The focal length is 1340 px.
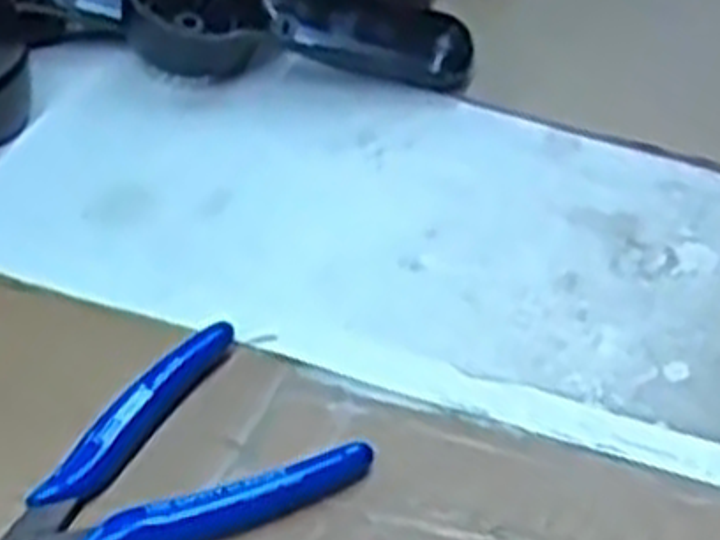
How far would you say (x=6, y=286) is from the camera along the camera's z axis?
49.5 centimetres

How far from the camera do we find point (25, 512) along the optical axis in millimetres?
406

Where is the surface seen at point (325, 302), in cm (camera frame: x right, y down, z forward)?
(-1.2, 1.2, 49.3)

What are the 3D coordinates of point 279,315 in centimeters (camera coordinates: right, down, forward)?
(-2.9, 1.6, 48.9)

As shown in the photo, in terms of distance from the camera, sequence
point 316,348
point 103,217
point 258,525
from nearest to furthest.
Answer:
point 258,525, point 316,348, point 103,217

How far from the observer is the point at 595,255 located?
1.668 feet

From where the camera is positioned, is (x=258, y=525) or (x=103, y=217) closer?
(x=258, y=525)

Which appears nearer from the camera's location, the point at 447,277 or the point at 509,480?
the point at 509,480

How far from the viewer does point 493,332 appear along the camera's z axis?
481mm

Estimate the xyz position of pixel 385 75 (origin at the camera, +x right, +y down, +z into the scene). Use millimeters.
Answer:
(11, -87, 595)

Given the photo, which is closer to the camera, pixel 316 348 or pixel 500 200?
pixel 316 348

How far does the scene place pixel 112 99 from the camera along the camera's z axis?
579mm

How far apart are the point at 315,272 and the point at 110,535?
143 mm

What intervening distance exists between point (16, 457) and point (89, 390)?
0.107 feet

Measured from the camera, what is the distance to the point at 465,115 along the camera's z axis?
0.58 meters

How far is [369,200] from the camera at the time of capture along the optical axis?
0.54m

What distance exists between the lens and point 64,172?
0.55m

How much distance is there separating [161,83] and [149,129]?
0.100ft

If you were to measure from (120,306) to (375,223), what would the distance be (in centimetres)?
10.4

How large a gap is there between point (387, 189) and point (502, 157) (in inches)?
2.02

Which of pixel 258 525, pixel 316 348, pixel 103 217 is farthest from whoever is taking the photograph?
pixel 103 217

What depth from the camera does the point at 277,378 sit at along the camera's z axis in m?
0.46

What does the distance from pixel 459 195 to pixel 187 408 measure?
15.3 centimetres
